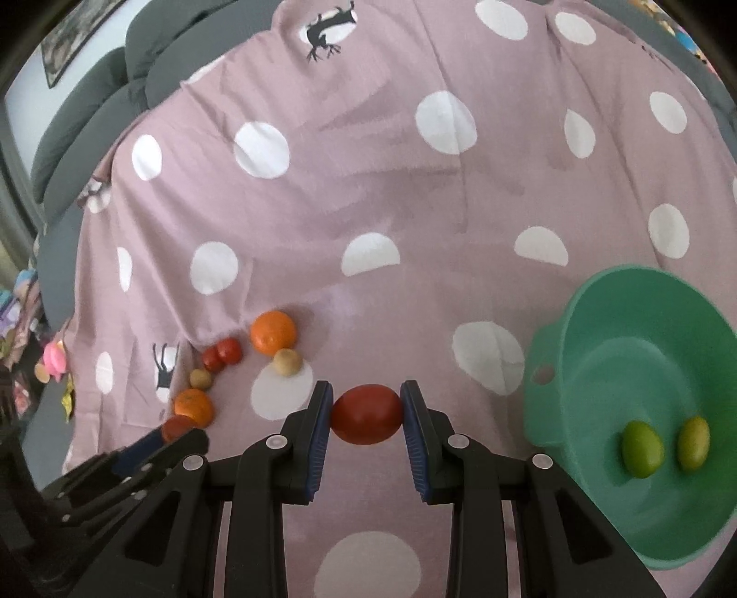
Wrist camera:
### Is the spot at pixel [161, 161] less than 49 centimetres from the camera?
yes

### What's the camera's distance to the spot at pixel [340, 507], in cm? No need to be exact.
about 16 centimetres

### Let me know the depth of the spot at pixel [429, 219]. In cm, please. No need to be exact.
about 30 centimetres

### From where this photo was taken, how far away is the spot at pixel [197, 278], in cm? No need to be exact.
about 31 centimetres

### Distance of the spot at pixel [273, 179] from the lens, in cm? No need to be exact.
about 27 centimetres

